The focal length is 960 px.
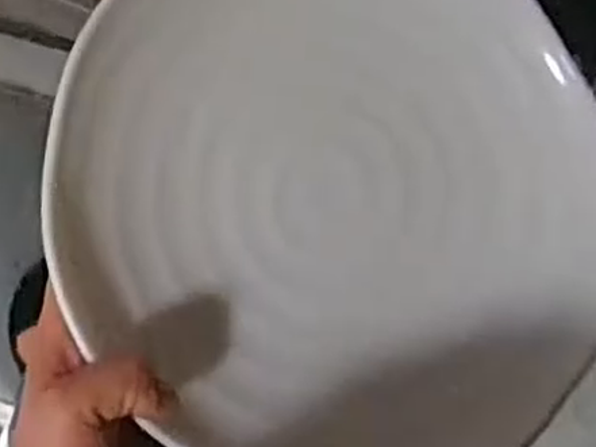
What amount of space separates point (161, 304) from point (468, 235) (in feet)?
0.469

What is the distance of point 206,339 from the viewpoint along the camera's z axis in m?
0.409

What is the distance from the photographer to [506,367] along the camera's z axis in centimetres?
43.8

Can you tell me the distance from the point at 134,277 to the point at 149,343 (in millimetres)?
27

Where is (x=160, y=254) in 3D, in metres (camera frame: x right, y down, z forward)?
(-0.058, 0.013, 0.406)

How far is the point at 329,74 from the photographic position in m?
0.440

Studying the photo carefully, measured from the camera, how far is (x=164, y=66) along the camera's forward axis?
0.409 metres

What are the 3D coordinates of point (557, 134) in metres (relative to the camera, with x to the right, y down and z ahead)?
(0.113, -0.041, 0.445)

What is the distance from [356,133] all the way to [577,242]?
0.345 feet

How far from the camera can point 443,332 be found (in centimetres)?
44.1

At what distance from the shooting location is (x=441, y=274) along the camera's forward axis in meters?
0.447

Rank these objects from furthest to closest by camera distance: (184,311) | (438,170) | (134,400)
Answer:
(438,170) → (184,311) → (134,400)

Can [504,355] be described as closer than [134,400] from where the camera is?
No

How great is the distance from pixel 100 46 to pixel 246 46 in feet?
0.231

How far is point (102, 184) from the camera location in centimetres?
39.2

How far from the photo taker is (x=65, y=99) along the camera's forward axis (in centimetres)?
38.3

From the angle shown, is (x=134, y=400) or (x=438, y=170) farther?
(x=438, y=170)

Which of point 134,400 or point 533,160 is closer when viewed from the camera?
point 134,400

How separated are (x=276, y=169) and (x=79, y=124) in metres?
0.094

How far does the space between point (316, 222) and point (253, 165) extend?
38 millimetres

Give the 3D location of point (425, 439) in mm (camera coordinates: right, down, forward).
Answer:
(51, 89, 428)

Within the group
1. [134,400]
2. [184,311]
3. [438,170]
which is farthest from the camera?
[438,170]

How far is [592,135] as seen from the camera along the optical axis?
44.5cm
